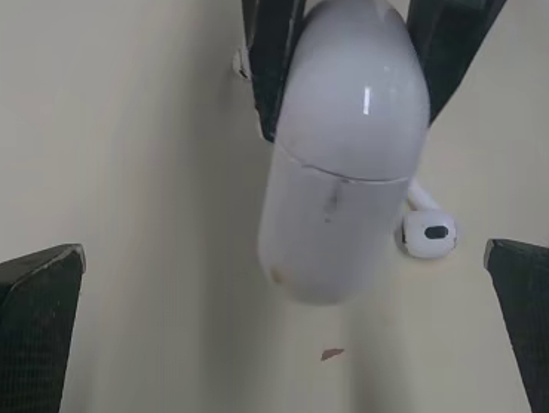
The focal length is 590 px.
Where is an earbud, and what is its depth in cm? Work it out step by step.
Location: (428, 229)
Edge pixels: (402, 246), (440, 208)
Size in pixels = √((440 - 402)² + (246 - 208)²) = 54 px
Real size ≈ 1.7 cm
Distance from the camera = focal length · real size / size in pixels = 590 · 1.7 / 54 = 18.6 cm
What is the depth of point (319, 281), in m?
0.085
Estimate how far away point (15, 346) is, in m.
0.071
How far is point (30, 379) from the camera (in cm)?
7.4
